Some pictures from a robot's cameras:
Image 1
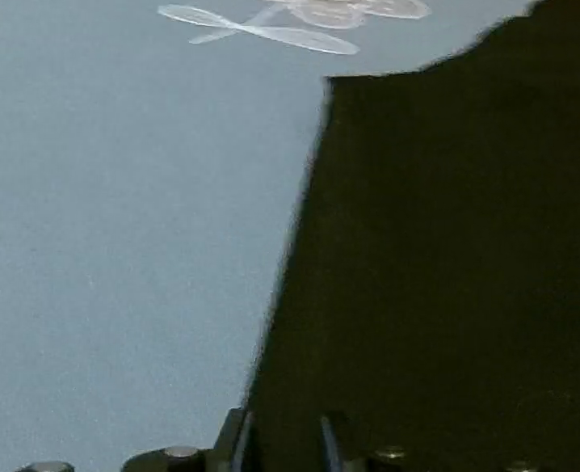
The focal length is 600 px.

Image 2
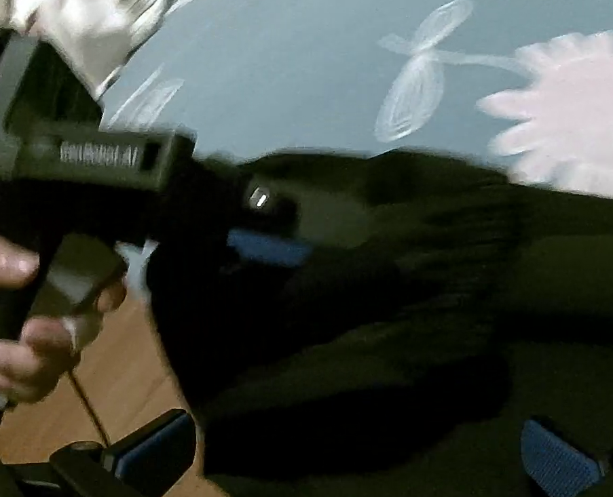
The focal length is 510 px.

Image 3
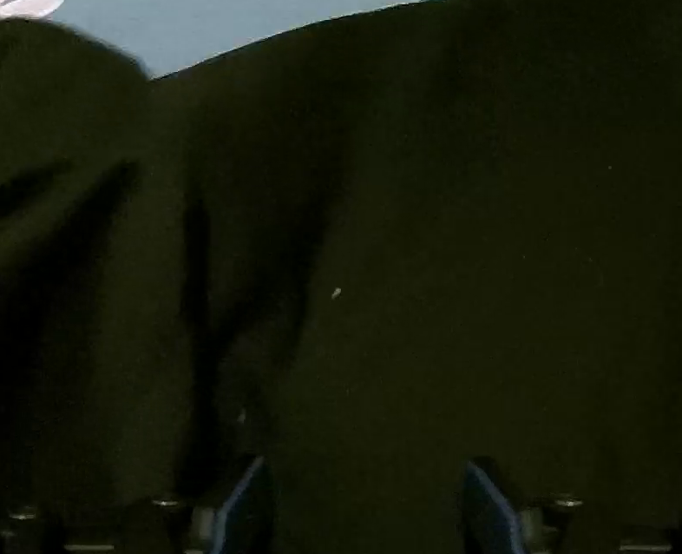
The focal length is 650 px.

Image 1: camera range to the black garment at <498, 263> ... 229 mm
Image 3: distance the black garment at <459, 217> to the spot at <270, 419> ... 89 mm
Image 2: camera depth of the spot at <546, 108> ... 244 mm
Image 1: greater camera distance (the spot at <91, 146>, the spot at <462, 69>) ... the spot at <462, 69>
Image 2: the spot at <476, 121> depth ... 267 mm
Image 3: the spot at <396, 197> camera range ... 204 mm
